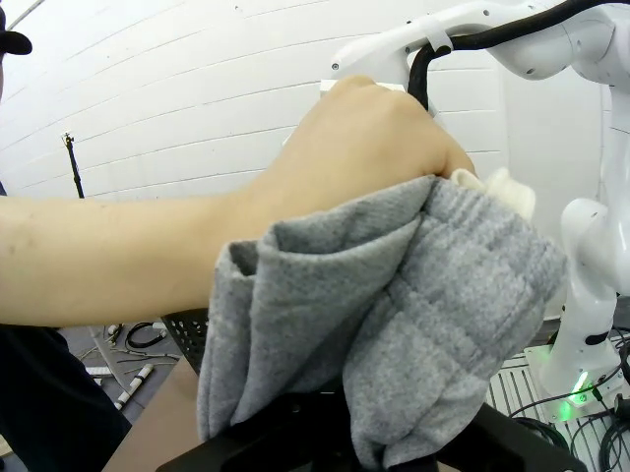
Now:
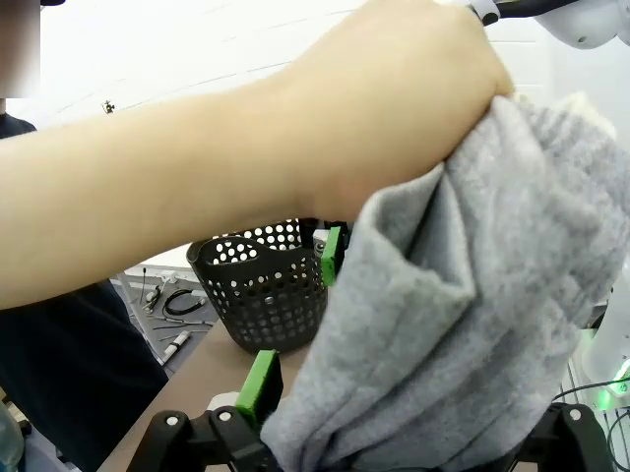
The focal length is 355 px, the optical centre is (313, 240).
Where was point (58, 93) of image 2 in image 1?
[18, 123]
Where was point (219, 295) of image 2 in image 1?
[181, 334]
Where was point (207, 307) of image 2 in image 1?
[168, 340]
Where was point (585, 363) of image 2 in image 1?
[543, 378]
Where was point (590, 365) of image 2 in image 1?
[548, 379]
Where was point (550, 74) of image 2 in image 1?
[502, 98]
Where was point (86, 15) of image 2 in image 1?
[47, 43]
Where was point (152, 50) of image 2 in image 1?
[110, 81]
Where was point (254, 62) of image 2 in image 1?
[210, 94]
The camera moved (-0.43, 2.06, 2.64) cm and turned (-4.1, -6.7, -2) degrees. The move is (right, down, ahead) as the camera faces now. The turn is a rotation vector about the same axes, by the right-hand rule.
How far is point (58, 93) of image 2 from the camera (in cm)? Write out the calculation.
Same point in image 1: (18, 123)
Lens distortion: too large to triangulate
Depth by eye: about 206.4 cm
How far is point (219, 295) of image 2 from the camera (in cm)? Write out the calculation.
Same point in image 1: (181, 334)
Lens distortion: too large to triangulate
Depth by eye: about 52.6 cm
